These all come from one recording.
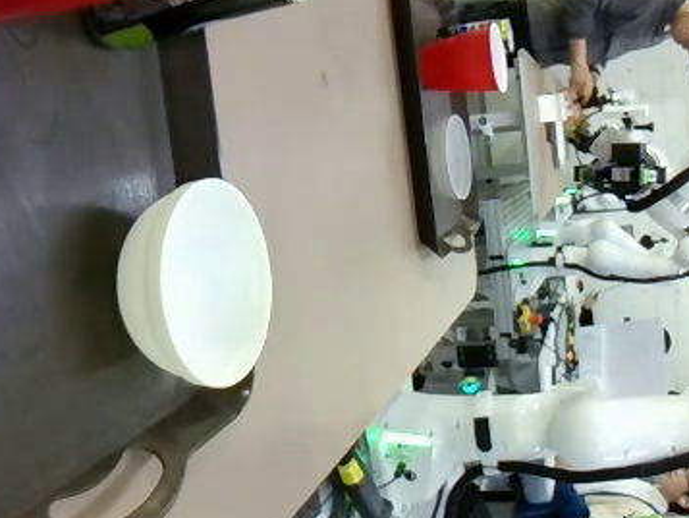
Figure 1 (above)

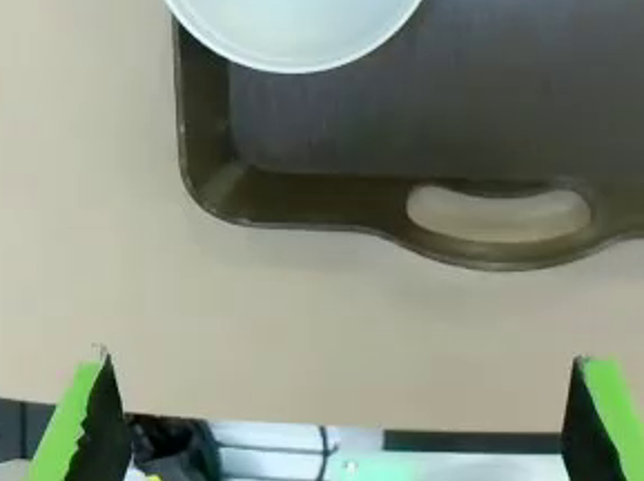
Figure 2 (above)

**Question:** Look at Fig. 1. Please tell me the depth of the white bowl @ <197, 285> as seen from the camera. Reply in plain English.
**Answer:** The camera is separated from the white bowl @ <197, 285> by 376 mm.

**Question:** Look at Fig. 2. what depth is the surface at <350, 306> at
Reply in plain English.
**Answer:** The surface at <350, 306> lies at roughly 399 mm from the camera.

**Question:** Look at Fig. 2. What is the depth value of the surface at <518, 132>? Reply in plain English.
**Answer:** From the lens, the surface at <518, 132> is about 356 mm away.

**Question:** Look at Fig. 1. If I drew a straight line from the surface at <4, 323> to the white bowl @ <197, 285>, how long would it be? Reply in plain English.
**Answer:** Taking depth into account, the surface at <4, 323> and the white bowl @ <197, 285> are 109 mm apart.

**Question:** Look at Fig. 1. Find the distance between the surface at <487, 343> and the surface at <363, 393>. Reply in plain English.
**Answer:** The real-world distance between the surface at <487, 343> and the surface at <363, 393> is approximately 2384 mm.

